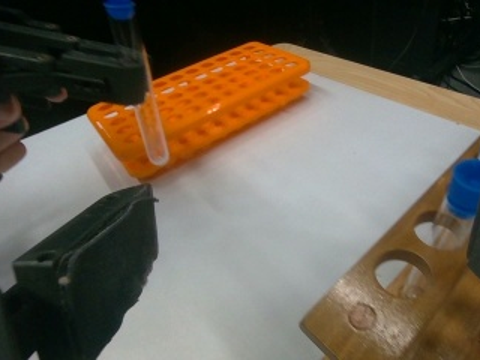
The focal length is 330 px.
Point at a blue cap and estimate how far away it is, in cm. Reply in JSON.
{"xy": [476, 174], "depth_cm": 11.7}
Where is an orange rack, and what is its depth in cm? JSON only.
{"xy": [216, 96], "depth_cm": 35.3}
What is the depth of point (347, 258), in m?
0.240
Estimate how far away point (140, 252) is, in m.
0.078
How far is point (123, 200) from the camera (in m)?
0.076
